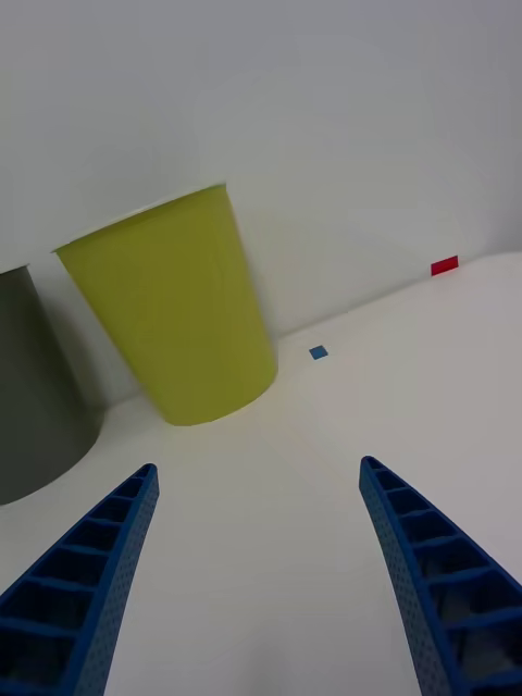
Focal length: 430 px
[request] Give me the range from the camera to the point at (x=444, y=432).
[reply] The distance between the lens and the point at (x=444, y=432) is 32.5 cm.
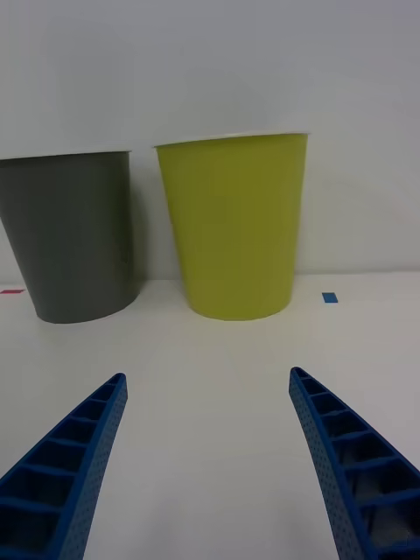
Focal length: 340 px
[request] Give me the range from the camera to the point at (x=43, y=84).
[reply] The distance between the lens and the point at (x=43, y=84) is 54.0 cm.
